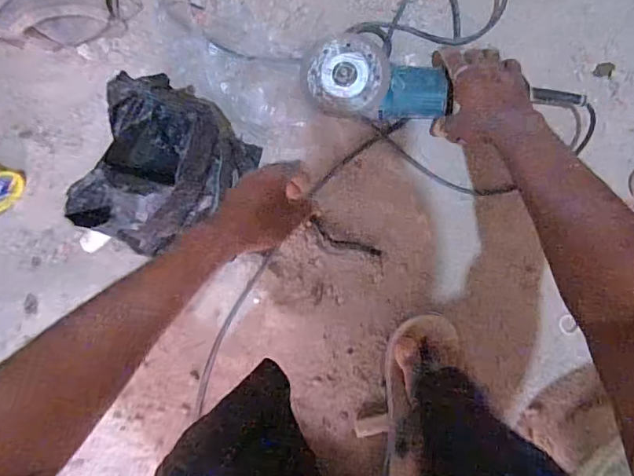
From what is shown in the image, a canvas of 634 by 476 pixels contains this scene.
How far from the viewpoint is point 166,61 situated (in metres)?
0.679

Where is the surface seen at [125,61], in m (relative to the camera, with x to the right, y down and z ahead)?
(-0.267, -0.250, 0.690)

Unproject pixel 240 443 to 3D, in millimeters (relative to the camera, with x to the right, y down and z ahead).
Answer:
(-52, 144, 367)

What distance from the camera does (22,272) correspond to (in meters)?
0.736

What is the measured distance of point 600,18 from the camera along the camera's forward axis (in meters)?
0.572

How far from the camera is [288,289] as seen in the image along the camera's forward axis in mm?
670

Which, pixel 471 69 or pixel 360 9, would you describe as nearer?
pixel 471 69

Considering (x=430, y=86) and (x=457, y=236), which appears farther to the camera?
(x=457, y=236)

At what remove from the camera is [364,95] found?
1.808 ft

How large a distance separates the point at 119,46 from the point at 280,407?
0.556 m

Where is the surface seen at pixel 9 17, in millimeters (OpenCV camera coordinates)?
(-366, -266, 597)

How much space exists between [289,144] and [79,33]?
306 mm

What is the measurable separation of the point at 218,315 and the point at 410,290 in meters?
0.262

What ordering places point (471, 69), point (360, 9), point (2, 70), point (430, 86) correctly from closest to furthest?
point (471, 69) → point (430, 86) → point (360, 9) → point (2, 70)

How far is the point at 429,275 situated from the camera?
0.644 m

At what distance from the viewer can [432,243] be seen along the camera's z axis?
63.8cm

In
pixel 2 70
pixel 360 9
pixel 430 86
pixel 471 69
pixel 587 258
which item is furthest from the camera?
pixel 2 70

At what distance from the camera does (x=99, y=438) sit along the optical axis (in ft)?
2.409

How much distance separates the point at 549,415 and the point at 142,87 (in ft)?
2.142

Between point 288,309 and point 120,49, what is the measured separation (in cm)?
43.3

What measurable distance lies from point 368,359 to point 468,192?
264mm

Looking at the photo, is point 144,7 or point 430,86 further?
point 144,7

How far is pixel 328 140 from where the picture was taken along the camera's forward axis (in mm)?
639
